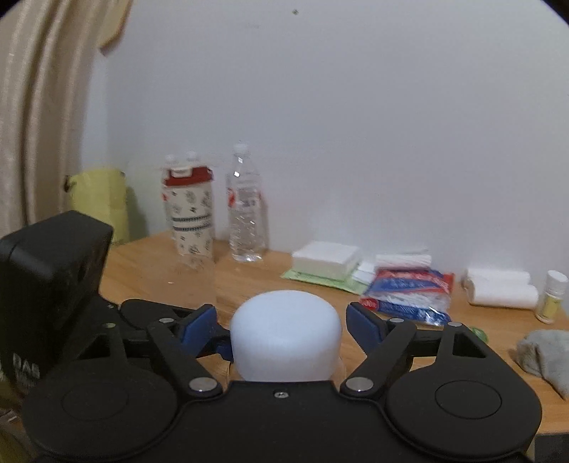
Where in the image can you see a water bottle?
[245, 214]

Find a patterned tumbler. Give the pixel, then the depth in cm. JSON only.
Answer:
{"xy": [189, 217], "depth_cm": 42.8}

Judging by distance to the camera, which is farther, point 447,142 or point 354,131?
point 354,131

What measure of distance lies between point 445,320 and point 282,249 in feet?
1.190

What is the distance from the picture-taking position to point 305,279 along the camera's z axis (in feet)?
1.385

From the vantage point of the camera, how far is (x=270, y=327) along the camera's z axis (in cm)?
11.9

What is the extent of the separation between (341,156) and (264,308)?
1.233ft

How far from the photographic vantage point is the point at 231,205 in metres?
0.484

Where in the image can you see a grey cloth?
(544,353)

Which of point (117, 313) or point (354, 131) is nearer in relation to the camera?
point (117, 313)

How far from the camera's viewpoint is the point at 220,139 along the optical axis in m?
0.560

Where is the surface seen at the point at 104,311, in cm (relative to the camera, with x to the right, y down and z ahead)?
(-11.5, 4.1, 13.7)

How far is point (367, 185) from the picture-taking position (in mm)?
429

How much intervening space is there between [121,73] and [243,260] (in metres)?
0.908

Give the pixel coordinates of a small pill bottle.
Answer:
[551, 296]

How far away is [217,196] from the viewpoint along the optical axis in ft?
1.996

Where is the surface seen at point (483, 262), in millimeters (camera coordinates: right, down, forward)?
(331, 25, 349)

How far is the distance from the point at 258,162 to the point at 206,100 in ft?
0.726

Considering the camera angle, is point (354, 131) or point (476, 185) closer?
point (476, 185)

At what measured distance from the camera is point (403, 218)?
0.411 meters

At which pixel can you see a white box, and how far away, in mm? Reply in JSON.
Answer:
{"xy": [327, 260], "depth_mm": 413}

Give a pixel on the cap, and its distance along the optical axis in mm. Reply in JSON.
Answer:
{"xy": [285, 335], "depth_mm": 114}

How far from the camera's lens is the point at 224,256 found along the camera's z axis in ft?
1.784
